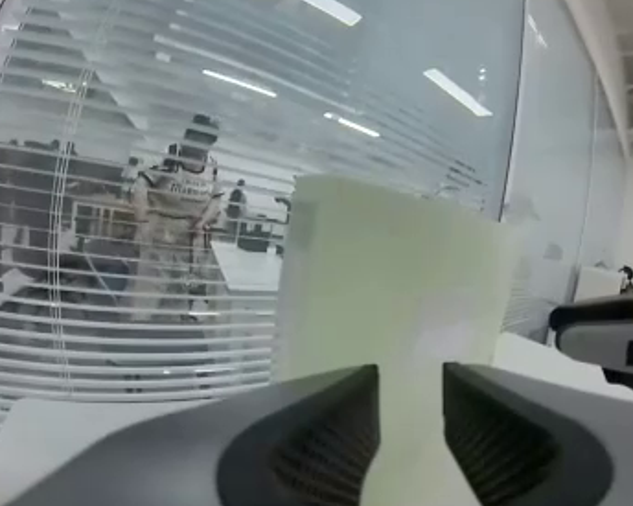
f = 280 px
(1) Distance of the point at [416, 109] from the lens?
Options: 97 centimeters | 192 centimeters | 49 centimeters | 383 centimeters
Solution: 49 centimeters
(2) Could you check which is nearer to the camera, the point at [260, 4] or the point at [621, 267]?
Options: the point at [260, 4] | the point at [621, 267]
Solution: the point at [260, 4]
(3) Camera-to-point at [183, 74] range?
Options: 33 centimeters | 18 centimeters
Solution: 33 centimeters
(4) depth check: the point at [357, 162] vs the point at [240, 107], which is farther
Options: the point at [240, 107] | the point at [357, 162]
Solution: the point at [357, 162]
